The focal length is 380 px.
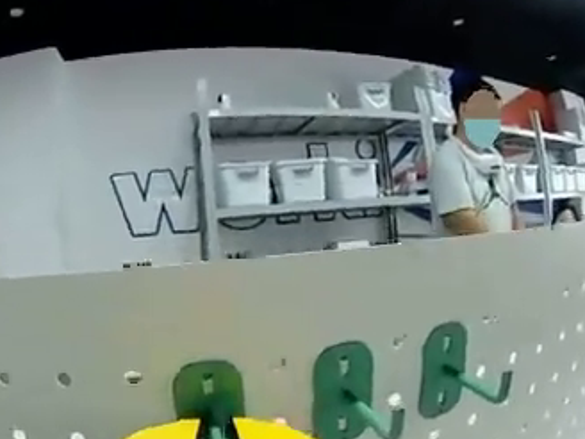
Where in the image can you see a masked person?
(468,168)

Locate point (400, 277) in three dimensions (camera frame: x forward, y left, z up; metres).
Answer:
(0.143, -0.043, -0.022)

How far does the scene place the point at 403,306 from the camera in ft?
0.471

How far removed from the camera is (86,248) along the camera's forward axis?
2266 millimetres

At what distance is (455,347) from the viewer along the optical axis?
152 mm

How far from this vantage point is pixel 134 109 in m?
2.447

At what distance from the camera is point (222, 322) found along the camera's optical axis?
0.123 m

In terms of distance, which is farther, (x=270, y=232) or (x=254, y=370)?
(x=270, y=232)

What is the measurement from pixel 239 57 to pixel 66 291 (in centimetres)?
290.5

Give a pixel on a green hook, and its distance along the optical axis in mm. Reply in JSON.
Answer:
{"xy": [209, 389], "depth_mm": 118}

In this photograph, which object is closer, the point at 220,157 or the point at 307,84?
the point at 220,157

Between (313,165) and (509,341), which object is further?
(313,165)

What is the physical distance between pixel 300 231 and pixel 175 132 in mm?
1146

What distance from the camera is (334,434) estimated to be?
135mm

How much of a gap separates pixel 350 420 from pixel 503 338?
89 mm

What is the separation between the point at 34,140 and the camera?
82.99 inches

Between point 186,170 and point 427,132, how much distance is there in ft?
5.658

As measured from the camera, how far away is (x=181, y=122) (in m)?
2.550

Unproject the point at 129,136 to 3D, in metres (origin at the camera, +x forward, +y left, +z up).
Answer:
(2.423, 1.117, 0.597)
